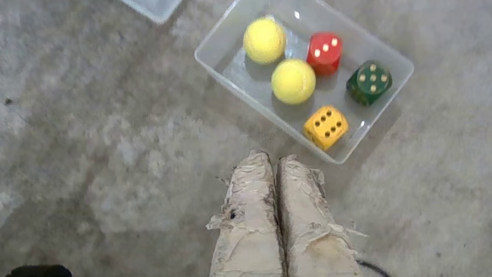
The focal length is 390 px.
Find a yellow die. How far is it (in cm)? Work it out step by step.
Position in the image: (325, 127)
Opposite edges: (311, 140), (340, 112)
Size in the image = √((340 − 311)² + (140 − 112)²) = 40 px
Actual size ≈ 5.7 cm
Distance from the camera = focal length × actual size ÷ size in the image = 390 × 5.7 ÷ 40 = 55.6 cm
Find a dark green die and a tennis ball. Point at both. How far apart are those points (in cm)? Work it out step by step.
Dark green die: pixel (368, 83), depth ≈ 55.2 cm
Tennis ball: pixel (264, 40), depth ≈ 56.6 cm
Gap in the image plane ≈ 16.2 cm
Depth gap = 56.6 − 55.2 = 1.4 cm
Straight-line distance = √(gap in the image plane² + depth gap²) = √(16.2² + 1.4²) = 16.3 cm
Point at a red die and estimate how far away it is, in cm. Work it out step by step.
Position in the image: (325, 44)
Opposite edges: (320, 75), (328, 32)
Size in the image = √((328 − 320)² + (75 − 32)²) = 44 px
Actual size ≈ 6.2 cm
Distance from the camera = focal length × actual size ÷ size in the image = 390 × 6.2 ÷ 44 = 55.0 cm
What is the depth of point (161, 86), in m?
0.628
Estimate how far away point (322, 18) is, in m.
0.574
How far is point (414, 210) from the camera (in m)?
0.585
